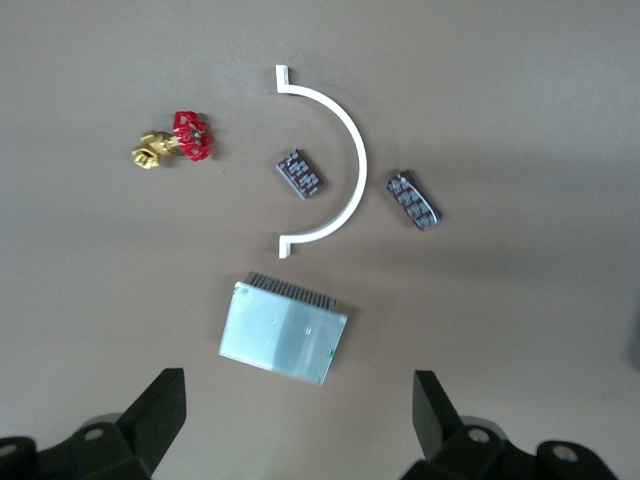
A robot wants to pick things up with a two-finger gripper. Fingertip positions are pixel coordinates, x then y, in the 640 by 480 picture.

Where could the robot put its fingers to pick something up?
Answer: [[349, 168], [376, 168]]

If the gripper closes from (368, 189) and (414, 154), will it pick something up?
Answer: No

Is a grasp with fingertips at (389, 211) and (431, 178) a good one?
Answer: Yes

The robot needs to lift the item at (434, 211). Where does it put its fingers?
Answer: [[394, 213], [431, 186]]

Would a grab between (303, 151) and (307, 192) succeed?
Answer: No

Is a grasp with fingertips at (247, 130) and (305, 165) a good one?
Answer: No

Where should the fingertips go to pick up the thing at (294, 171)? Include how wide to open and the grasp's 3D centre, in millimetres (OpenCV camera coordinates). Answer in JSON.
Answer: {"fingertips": [[284, 187], [319, 158]], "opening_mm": 49, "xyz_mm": [-23, -76, 416]}

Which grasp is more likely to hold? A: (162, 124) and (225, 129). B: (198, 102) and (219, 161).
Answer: A

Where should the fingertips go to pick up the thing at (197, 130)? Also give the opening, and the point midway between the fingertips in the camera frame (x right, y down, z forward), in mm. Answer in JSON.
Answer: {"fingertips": [[187, 104], [204, 164]], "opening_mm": 61, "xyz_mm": [-132, -113, 400]}

